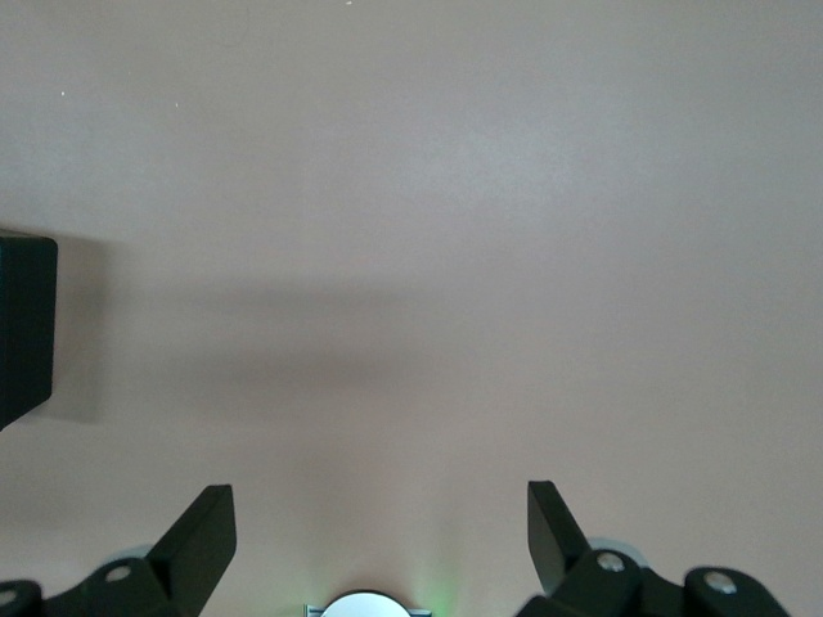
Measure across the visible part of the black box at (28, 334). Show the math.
True span ~ 21.8 cm
Opposite edges: (28, 235), (28, 410)
Span in the image = 410 - 235 = 175 px
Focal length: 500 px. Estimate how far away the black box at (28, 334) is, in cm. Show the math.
Depth = focal length * true span / span in the image = 500 * 21.8 / 175 = 62.3 cm
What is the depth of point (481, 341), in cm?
65.2
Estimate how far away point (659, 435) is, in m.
0.670
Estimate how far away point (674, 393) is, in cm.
65.8
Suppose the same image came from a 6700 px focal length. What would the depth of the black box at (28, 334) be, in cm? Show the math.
Depth = focal length * true span / span in the image = 6700 * 21.8 / 175 = 834.6 cm
